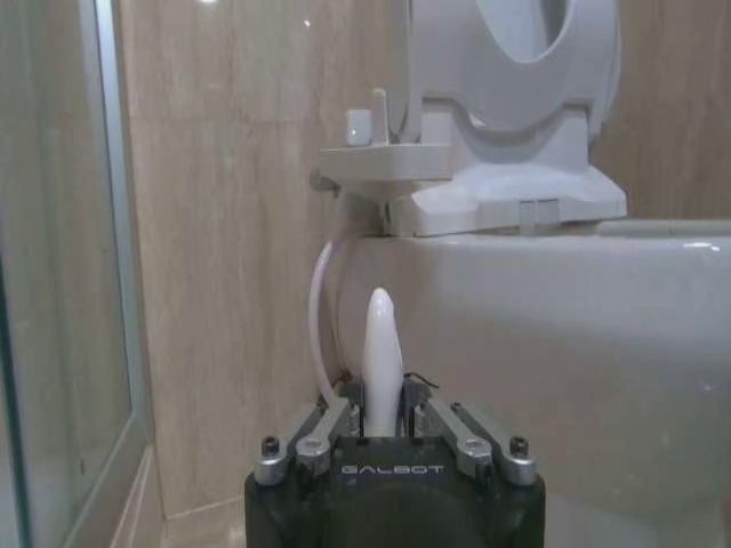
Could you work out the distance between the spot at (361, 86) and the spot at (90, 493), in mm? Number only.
742
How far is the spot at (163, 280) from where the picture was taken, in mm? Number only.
737
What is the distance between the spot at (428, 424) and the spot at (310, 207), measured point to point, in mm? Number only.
708
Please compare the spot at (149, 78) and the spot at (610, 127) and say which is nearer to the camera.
spot at (149, 78)
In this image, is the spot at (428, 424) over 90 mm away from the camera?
Yes.
